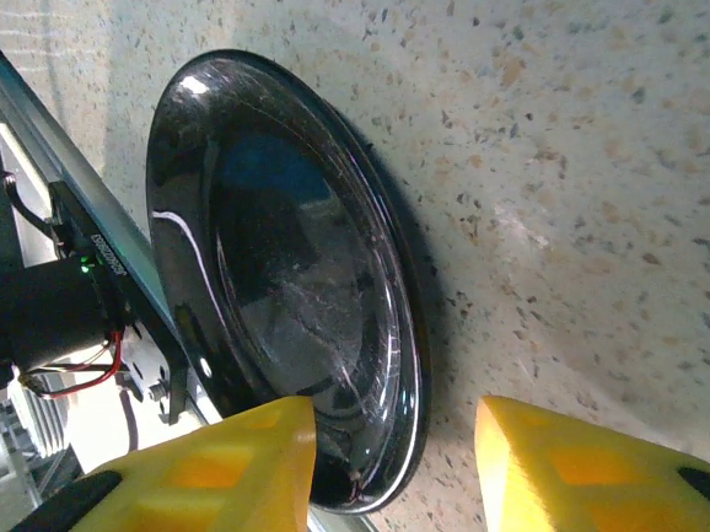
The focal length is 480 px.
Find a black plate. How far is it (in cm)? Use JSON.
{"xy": [285, 270], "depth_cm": 16.1}
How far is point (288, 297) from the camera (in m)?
0.164
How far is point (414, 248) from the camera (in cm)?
12.6
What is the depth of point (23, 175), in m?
0.450
